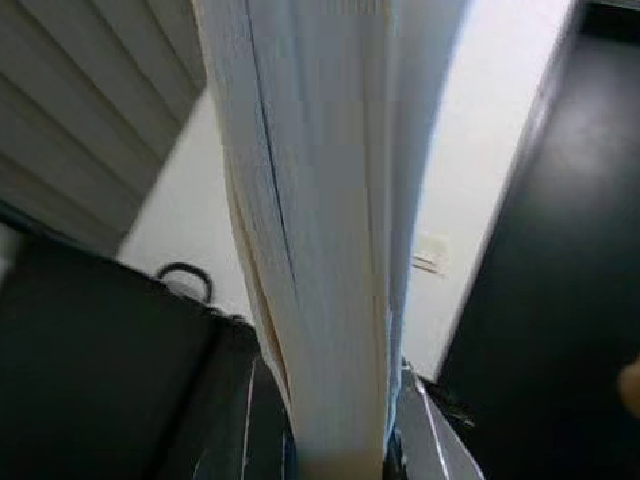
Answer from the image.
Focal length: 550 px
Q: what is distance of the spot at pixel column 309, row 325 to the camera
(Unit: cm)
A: 6.8
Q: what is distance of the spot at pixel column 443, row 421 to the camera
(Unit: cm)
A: 7.6
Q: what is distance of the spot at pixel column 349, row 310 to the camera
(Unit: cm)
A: 6.7
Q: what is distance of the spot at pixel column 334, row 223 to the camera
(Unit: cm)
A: 6.4
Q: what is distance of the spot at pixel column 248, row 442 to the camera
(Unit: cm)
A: 6.9
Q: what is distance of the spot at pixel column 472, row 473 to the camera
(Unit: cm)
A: 7.1
